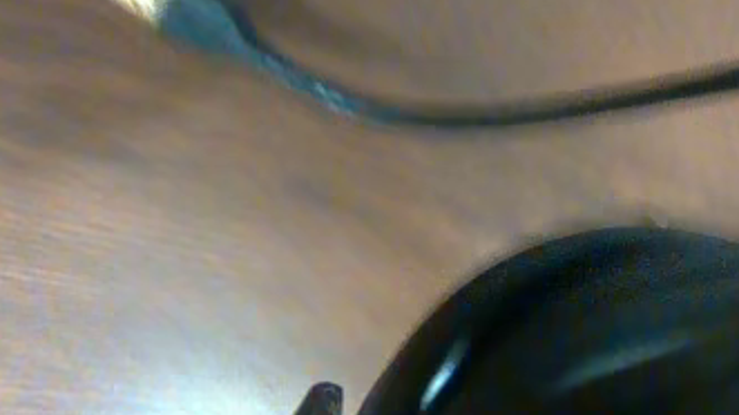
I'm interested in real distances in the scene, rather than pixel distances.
What distance is there between pixel (447, 152) and pixel (14, 255)? Round it. approx 12 centimetres
What distance is there between pixel (465, 148) and pixel (128, 358)? Round it. approx 11 centimetres
What distance is there between pixel (193, 335) and pixel (409, 248)? Round it. approx 7 centimetres
